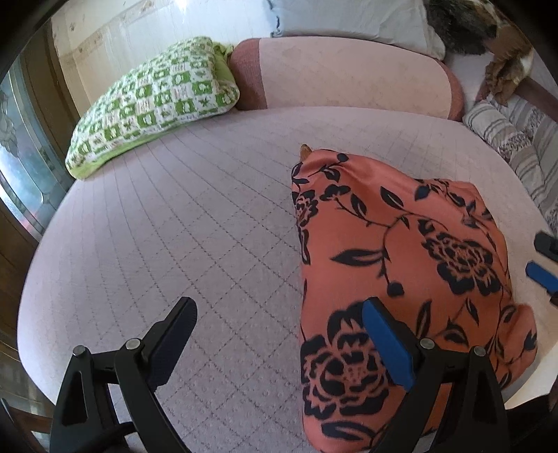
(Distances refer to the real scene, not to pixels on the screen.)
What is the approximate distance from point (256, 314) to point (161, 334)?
4.56 inches

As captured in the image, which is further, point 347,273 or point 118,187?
point 118,187

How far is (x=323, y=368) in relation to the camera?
10.9 cm

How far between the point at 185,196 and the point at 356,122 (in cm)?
38.9

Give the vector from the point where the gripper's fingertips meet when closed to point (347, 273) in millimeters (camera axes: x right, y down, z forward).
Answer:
(45, -13, 2)

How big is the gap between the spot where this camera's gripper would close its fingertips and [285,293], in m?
0.07

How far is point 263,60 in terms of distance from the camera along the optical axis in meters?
0.44

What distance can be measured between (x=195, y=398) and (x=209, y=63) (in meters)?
0.62

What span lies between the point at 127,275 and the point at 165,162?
0.831ft

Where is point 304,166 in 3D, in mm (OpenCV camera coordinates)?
(29, -79, 222)

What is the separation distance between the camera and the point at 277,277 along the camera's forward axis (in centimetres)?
20.5

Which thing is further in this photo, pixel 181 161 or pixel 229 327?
pixel 181 161

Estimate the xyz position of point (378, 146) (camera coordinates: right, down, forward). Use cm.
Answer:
(18.8, -17.4, 34.1)

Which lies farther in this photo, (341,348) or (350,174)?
(350,174)

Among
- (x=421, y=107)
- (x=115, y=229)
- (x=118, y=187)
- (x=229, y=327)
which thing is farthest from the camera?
(x=421, y=107)

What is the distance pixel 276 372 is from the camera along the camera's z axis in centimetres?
15.0

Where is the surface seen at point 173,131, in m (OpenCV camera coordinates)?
(-0.269, -0.276, 0.454)

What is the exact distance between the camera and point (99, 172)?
16.24 inches

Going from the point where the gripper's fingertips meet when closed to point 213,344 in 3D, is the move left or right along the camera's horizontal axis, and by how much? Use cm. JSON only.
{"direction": "left", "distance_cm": 5.6}

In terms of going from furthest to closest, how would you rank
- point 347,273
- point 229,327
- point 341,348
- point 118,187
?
1. point 118,187
2. point 229,327
3. point 347,273
4. point 341,348

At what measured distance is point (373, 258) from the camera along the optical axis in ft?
0.44

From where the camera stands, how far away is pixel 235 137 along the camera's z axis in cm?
39.4

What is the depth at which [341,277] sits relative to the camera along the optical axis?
0.434ft

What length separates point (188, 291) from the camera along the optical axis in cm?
20.1

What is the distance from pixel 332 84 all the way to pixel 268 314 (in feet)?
1.95

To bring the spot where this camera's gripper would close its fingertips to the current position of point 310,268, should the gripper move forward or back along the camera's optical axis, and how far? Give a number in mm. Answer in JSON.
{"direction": "forward", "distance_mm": 22}

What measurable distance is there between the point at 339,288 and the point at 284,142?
312mm
